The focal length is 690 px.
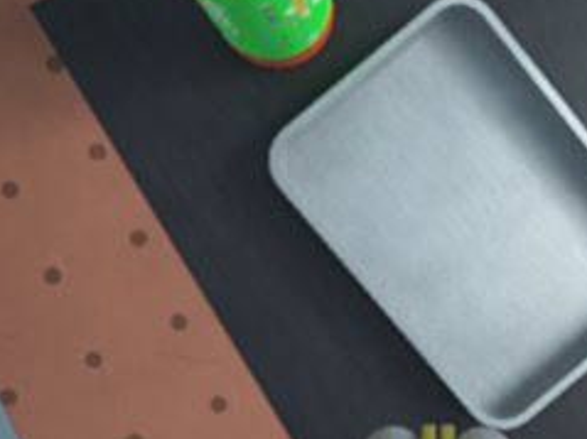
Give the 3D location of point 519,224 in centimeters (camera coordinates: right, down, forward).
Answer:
(10.8, 0.2, 32.1)

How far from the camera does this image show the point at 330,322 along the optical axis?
33.4 centimetres

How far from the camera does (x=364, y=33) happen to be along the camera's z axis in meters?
0.337

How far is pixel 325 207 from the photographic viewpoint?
0.334m

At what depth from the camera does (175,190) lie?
0.346 meters

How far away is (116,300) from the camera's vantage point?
13.71 inches

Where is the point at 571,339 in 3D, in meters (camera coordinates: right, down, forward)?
(0.134, 0.058, 0.315)

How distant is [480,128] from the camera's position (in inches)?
12.81

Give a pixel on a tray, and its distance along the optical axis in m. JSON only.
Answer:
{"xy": [477, 212], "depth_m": 0.324}

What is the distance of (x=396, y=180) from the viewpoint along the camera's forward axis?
1.081 feet

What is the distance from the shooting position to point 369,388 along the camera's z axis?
1.084ft
